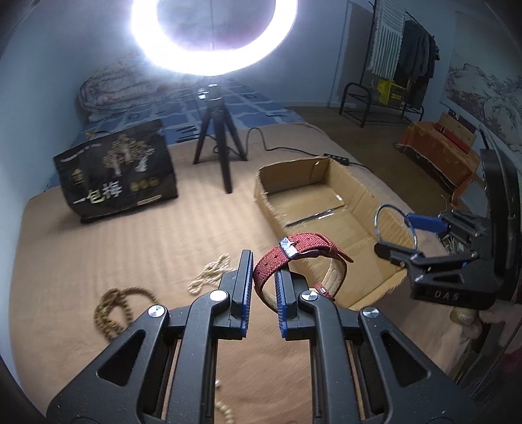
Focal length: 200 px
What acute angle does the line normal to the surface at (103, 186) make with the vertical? 72 deg
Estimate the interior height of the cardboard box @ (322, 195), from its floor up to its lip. 58 mm
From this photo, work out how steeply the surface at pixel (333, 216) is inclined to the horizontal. 4 deg
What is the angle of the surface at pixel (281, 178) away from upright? 7 deg
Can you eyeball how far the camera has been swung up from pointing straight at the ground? 43 deg
